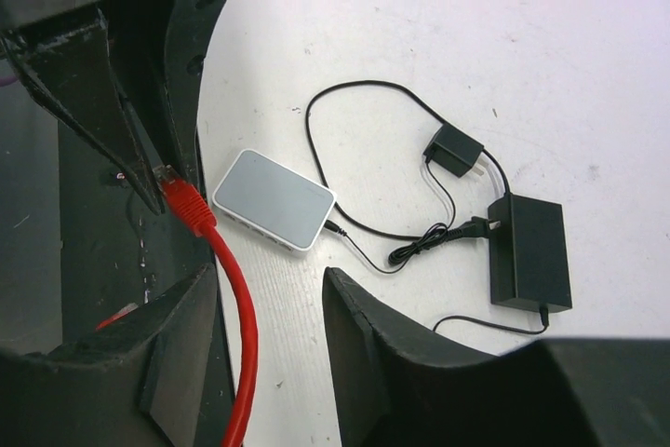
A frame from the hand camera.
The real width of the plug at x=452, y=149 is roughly 5.0 centimeters.
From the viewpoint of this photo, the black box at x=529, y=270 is 36.8 centimeters away.
